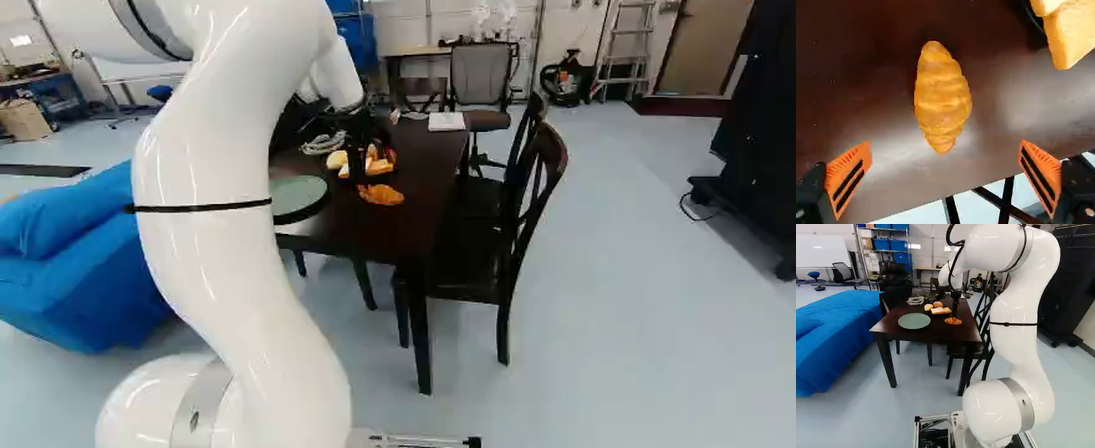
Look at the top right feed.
The width of the croissant at pixel [943, 97] is 63 mm.
The distance from the camera to the dark table at pixel [803, 56] is 179 mm.
